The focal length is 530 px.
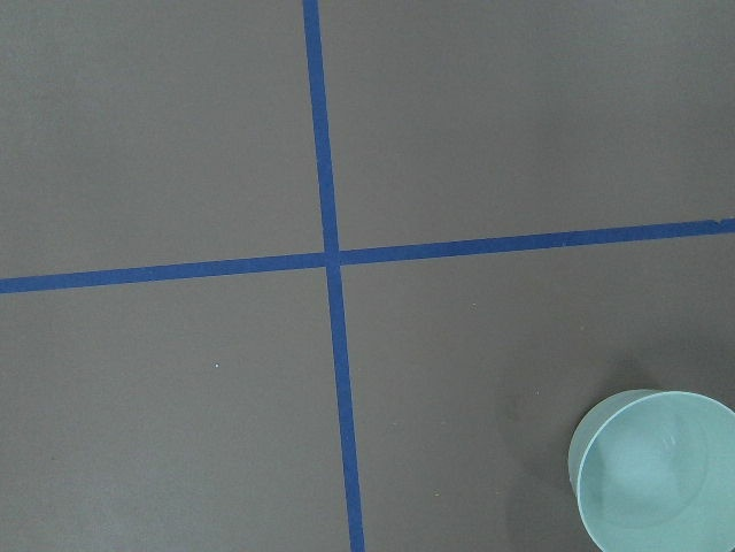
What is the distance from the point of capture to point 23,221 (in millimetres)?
365

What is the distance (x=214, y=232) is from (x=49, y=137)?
0.128m

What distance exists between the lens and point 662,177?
1.213ft

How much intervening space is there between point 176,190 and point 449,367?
226mm

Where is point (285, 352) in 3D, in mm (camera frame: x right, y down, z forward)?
(-58, 52, 374)

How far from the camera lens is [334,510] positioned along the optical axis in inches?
15.02

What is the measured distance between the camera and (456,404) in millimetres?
378

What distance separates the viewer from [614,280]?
374 mm

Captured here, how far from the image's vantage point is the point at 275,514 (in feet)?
1.251

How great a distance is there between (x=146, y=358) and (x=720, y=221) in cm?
41.3

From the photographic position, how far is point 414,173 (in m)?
0.367

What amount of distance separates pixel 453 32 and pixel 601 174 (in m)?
0.140

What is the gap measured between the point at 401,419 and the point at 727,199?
27.5cm

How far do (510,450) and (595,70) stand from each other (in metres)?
0.271

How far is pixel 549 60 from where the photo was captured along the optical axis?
364 millimetres

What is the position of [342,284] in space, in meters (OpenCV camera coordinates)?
(-0.017, 0.004, 0.372)

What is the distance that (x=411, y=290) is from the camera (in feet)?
1.222

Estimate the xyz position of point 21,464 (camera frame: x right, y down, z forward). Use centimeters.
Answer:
(-24.6, 13.2, 37.6)
